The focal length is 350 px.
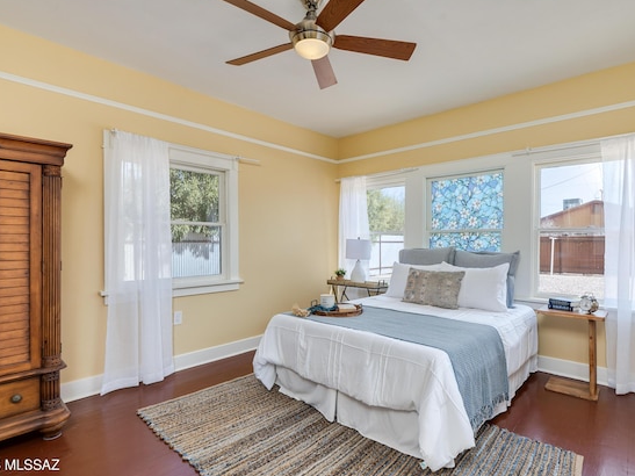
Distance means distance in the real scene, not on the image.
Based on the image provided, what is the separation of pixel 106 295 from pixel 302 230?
2.34 m

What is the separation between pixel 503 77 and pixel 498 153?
0.76m

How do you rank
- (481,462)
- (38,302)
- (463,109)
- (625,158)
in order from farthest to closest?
(463,109) > (625,158) > (38,302) > (481,462)

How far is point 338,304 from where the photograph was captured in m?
3.11

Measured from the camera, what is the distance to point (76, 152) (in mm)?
2854

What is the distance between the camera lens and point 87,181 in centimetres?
290

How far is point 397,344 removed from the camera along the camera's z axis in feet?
6.88

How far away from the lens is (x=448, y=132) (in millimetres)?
3940

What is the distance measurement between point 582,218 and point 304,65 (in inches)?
112

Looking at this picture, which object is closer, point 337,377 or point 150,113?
point 337,377

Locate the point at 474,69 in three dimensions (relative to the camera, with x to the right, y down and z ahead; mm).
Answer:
(1349, -1449, 2964)

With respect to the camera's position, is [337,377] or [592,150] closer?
[337,377]

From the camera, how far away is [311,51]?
6.81ft

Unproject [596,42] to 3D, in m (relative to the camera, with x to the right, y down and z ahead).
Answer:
(2.07, -1.45, 2.54)

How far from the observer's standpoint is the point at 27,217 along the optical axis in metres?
2.22

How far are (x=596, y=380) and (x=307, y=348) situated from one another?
7.62 feet

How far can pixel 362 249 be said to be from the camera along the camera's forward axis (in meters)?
4.39

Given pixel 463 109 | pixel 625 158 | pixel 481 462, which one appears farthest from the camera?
pixel 463 109

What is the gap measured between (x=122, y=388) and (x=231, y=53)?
114 inches

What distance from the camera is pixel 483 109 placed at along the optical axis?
12.0 feet

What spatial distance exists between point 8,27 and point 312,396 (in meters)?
3.41

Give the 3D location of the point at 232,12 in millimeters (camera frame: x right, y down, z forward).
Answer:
(-546, -1466, 2302)
